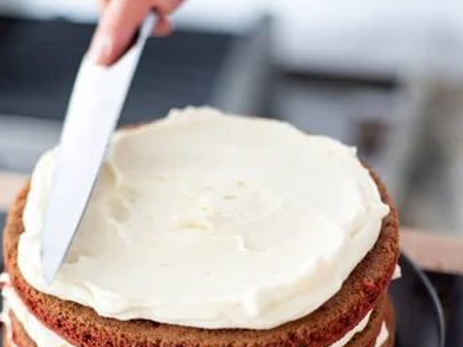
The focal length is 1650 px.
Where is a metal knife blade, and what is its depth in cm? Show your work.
Location: (86, 146)
Opposite edges: (44, 278), (152, 11)
Size in the image = √((152 − 44)² + (278 − 11)²) = 288 px
Physical size ≈ 15.6 cm
Distance from the camera = focal length × physical size / size in the image = 1650 × 15.6 / 288 = 89.4 cm
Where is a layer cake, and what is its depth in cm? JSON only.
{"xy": [204, 293], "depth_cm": 85.1}
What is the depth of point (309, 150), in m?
0.961
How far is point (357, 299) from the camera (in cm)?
87.3
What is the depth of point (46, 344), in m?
0.886
